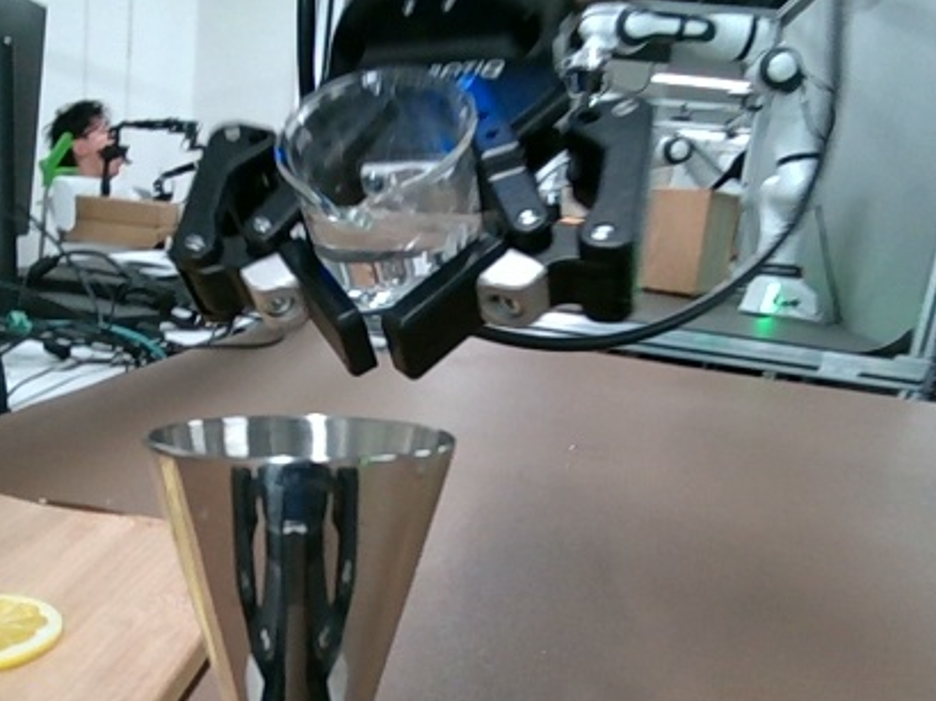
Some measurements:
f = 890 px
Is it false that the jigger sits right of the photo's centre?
Yes.

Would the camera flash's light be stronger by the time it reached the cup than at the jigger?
No.

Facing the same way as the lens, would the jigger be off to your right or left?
Left.

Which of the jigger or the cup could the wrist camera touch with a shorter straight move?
The jigger.

